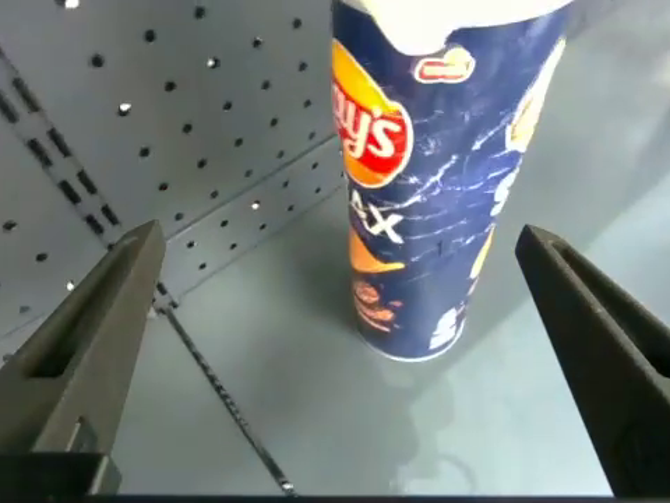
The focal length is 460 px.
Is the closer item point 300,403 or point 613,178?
point 300,403

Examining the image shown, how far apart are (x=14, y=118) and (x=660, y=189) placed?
393mm

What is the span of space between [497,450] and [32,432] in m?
0.224

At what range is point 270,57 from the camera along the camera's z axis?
0.834 ft

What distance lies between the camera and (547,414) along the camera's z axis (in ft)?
0.800

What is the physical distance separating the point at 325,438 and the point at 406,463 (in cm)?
4.3

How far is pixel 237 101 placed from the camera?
10.03 inches

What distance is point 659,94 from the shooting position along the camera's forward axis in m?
0.404

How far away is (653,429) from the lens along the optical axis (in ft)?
0.262

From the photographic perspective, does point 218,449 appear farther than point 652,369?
Yes

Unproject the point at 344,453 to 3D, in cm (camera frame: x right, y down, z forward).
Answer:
(0.5, 10.6, 23.9)

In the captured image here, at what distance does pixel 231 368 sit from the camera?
0.894ft

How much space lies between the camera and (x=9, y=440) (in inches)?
2.51

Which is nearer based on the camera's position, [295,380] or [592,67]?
[295,380]

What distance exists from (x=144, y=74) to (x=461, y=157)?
0.157m

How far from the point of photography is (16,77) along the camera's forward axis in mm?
181

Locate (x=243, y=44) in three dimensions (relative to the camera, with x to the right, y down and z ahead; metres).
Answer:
(-0.048, -0.107, 0.239)
